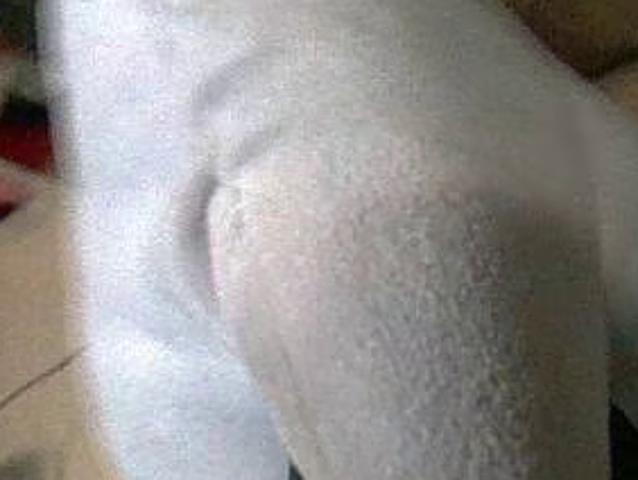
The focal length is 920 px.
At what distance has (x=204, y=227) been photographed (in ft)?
0.26

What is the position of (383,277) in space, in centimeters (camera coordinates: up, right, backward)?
(-0.2, 0.4, -5.8)

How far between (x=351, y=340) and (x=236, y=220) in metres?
0.01

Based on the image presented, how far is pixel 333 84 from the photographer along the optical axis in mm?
73

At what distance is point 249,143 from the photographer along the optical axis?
73mm

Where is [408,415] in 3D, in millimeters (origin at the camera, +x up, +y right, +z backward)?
(-11, 6, -56)

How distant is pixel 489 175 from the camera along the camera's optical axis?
0.06m

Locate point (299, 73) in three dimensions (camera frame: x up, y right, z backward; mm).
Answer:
(13, -1, -78)

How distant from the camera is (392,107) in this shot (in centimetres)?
6.8

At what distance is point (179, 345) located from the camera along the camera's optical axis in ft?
0.34

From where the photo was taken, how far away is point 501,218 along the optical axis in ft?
0.20

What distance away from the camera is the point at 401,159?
0.06 meters

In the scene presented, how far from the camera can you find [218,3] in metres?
0.10
